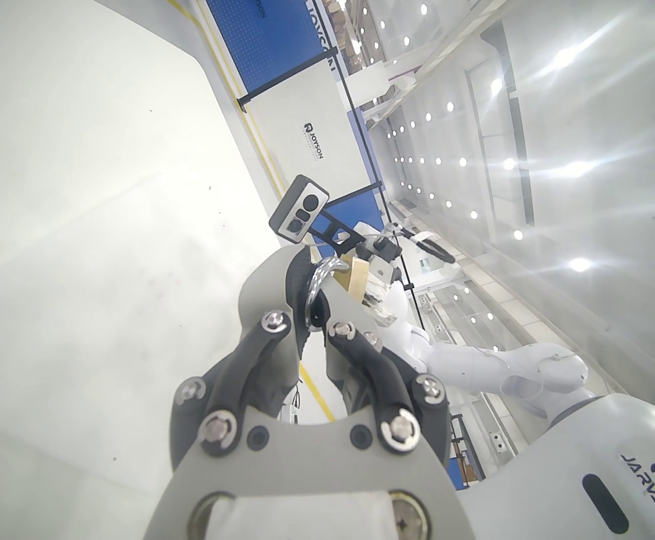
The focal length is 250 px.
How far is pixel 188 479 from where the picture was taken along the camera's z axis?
0.174ft

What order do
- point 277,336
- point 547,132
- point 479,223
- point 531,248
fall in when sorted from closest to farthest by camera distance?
point 277,336
point 547,132
point 531,248
point 479,223

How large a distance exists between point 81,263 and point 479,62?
770.0cm

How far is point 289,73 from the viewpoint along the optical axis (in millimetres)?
2301

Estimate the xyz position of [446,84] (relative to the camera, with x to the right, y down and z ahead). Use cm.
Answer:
(324.5, -467.9, 590.4)

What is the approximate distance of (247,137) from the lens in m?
2.56

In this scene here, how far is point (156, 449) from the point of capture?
0.679 ft

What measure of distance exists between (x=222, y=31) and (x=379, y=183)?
2.13m

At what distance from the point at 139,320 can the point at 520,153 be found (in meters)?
7.05

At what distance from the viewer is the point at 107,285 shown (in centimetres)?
21.0

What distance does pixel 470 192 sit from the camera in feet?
20.61

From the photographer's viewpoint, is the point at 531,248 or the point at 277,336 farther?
the point at 531,248

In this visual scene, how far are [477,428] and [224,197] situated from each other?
8.05 metres

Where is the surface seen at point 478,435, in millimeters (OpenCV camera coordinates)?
(4009, 4150, 5811)

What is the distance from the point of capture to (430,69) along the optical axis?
5721mm

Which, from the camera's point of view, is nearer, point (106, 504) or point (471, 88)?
point (106, 504)

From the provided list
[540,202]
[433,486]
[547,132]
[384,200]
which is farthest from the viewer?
[540,202]

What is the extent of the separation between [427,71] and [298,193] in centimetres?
782.3

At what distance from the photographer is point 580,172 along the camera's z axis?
13.261 ft

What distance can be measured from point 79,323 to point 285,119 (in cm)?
281.3

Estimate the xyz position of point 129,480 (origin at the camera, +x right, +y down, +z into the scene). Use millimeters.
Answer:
(-150, 168, 178)

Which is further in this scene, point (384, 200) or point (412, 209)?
point (412, 209)

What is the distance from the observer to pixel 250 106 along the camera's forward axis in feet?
8.12
